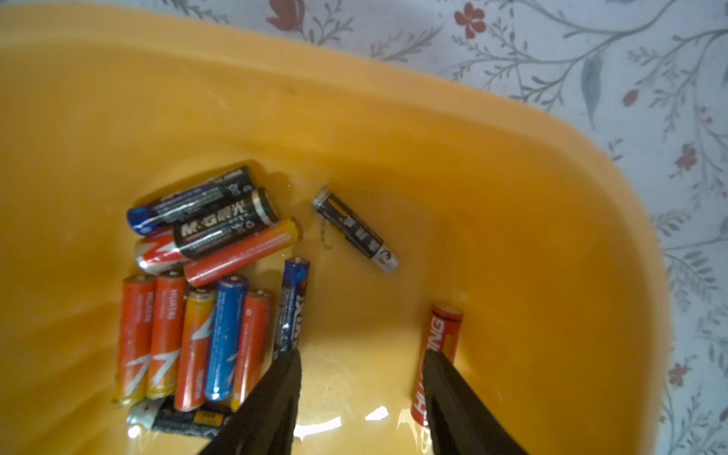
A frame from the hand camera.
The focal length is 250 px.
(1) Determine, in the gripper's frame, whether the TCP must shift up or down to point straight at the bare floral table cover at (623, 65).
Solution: up
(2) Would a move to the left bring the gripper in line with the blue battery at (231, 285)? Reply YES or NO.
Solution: YES
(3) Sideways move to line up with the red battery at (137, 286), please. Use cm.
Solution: left by 7.8 cm
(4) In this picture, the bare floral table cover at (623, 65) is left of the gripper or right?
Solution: right
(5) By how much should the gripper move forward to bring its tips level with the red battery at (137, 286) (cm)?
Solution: approximately 0.7 cm
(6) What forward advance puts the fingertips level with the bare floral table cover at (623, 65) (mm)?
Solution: approximately 87 mm
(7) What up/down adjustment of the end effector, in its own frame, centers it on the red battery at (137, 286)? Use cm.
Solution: up by 3.0 cm
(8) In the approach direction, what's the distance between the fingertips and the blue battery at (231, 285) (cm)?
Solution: approximately 1.2 cm
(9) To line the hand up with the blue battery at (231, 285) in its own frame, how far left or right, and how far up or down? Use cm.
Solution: left by 4.9 cm, then up by 2.6 cm
